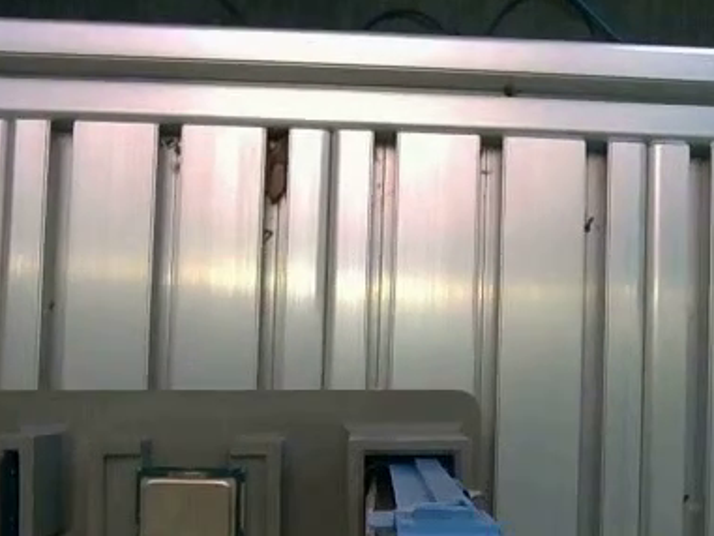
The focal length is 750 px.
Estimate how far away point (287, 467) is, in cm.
26.2
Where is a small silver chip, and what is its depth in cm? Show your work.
Pixel: (184, 508)
Endpoints: (140, 521), (237, 523)
Size in pixels = √((237 − 140)² + (523 − 521)²) = 97 px
Actual size ≈ 3.3 cm
Distance from the camera = focal length × actual size / size in pixels = 750 × 3.3 / 97 = 25.5 cm
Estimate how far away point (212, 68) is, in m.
0.277
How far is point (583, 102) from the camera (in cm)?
28.1
